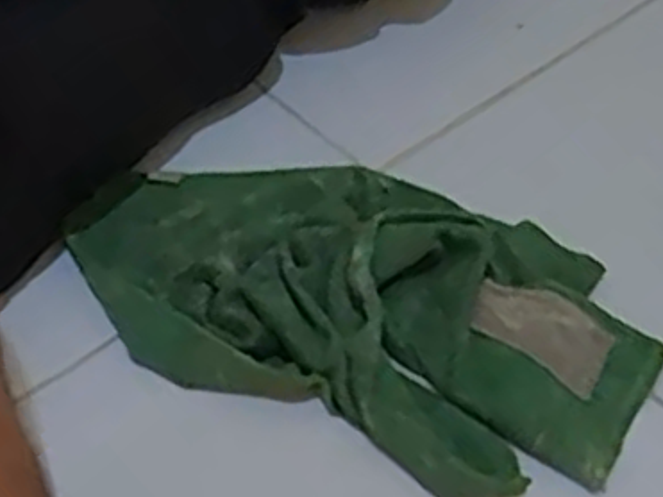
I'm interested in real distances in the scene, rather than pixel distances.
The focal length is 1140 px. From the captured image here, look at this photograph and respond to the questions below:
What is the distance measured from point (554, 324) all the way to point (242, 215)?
0.184 m

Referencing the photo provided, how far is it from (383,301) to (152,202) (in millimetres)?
157

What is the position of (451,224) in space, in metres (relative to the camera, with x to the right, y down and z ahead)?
(0.061, -0.012, 0.585)

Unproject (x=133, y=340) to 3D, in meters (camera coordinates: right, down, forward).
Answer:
(-0.102, 0.047, 0.578)

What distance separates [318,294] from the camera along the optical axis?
0.584 metres

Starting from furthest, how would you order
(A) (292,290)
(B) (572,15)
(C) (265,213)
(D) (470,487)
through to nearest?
1. (B) (572,15)
2. (C) (265,213)
3. (A) (292,290)
4. (D) (470,487)

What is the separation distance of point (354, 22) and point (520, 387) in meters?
0.293

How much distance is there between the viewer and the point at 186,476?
53.6 centimetres

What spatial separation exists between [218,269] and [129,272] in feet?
0.152

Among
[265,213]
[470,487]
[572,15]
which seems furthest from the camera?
[572,15]

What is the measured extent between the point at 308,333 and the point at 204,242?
8.6cm

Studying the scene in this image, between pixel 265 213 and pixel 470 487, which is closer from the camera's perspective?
pixel 470 487

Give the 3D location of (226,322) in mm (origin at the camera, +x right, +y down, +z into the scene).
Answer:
(-52, 37, 563)

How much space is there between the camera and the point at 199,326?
563 millimetres

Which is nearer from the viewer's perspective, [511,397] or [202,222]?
[511,397]

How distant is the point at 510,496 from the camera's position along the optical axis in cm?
51.8

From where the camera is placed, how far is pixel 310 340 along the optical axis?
0.567 m

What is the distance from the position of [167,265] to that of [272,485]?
5.20 inches

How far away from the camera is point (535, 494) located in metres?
0.543

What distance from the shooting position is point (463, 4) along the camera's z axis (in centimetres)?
79.8

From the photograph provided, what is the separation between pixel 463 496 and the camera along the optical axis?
0.527 meters

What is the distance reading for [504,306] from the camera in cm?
57.1
